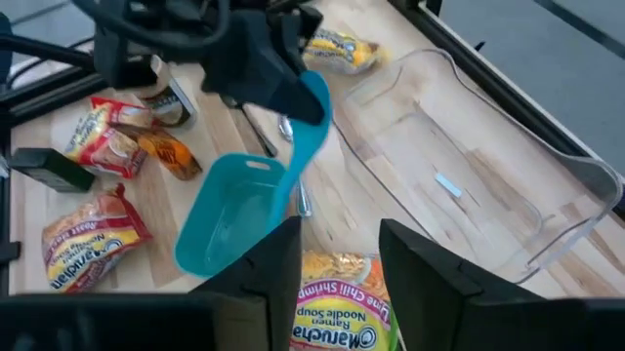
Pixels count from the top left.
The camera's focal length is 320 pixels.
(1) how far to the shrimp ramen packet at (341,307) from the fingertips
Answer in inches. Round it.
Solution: It measures 10 in.
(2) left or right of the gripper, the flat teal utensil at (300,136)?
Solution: I'd say left.
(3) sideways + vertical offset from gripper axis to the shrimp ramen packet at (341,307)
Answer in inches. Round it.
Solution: Go 1 in right and 7 in down.
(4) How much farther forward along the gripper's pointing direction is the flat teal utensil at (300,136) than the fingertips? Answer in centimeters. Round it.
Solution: 11 cm.
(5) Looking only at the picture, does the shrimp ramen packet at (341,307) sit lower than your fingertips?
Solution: Yes.
